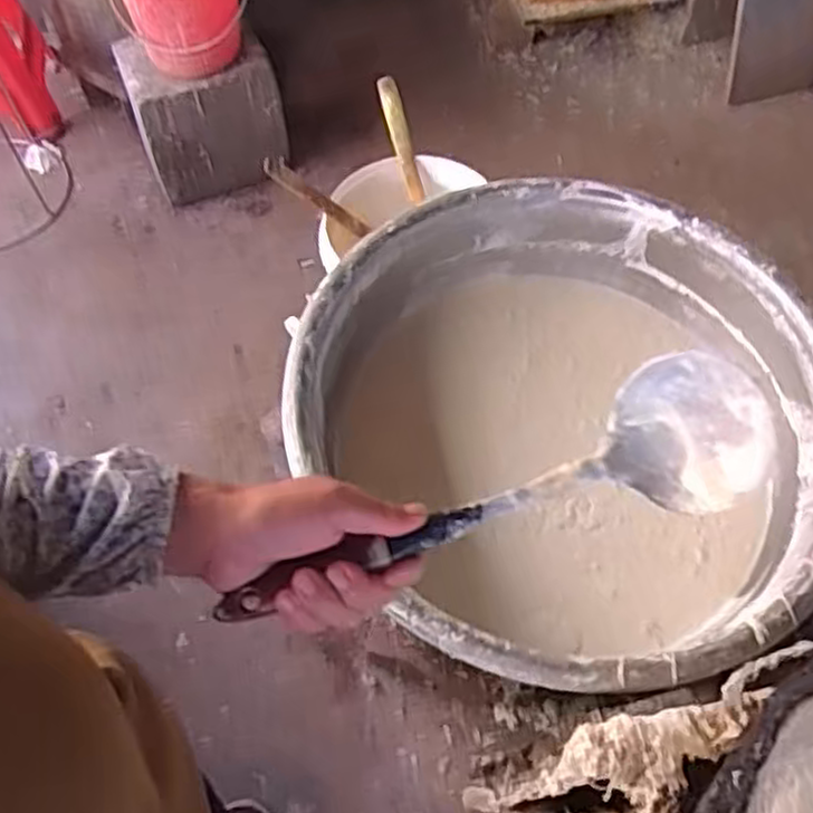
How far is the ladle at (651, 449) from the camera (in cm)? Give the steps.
Opposite edges: (218, 603), (770, 474)
Actual size ≈ 32.7 cm
Apparent size = √((770 - 218)² + (603 - 474)²) = 567 px
Focal length ≈ 830 px
Depth = focal length × actual size / apparent size = 830 × 32.7 / 567 = 47.9 cm
